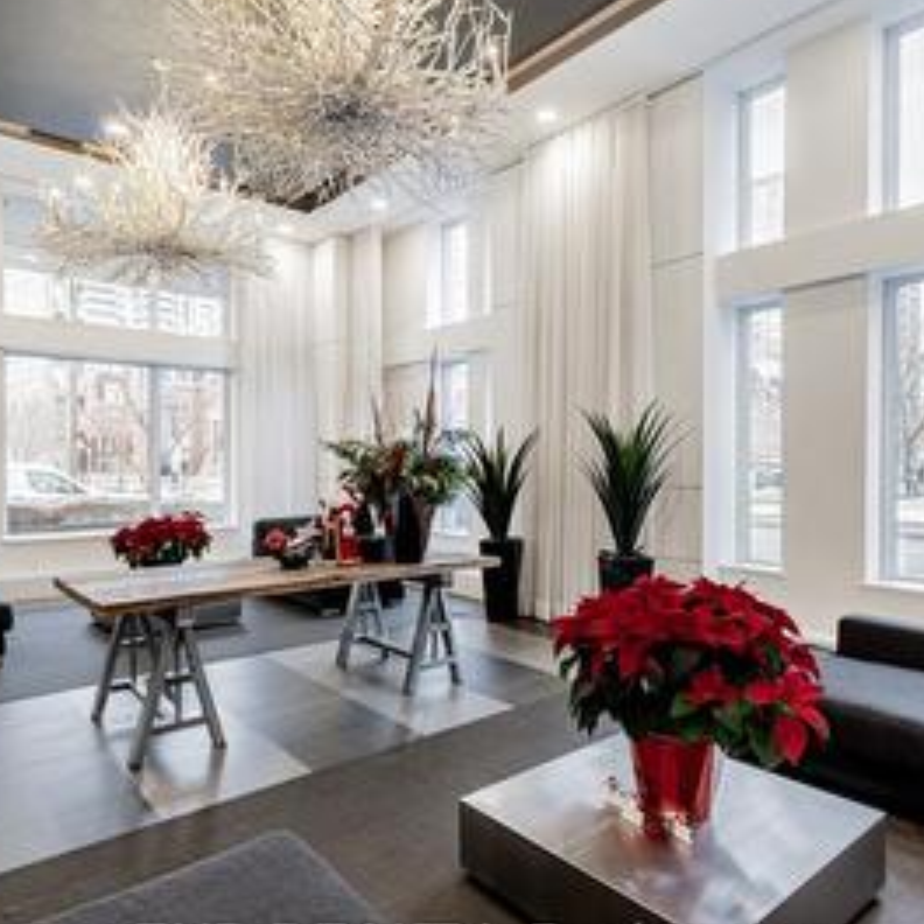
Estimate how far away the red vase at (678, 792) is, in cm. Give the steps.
Opposite edges: (665, 736), (665, 836)
Actual span ~ 27.3 cm
Apparent span = 836 - 736 = 100 px
Focal length ~ 710 px
Distance = focal length * actual span / apparent span = 710 * 27.3 / 100 = 193.8 cm
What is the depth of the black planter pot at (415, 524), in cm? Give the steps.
Opposite edges: (417, 495), (407, 563)
Actual span ~ 37.7 cm
Apparent span = sqrt((417 - 407)**2 + (563 - 495)**2) = 69 px
Distance = focal length * actual span / apparent span = 710 * 37.7 / 69 = 387.9 cm
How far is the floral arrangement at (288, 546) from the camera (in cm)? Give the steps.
Opposite edges: (264, 545), (319, 545)
Actual span ~ 29.4 cm
Apparent span = 319 - 264 = 55 px
Distance = focal length * actual span / apparent span = 710 * 29.4 / 55 = 379.5 cm
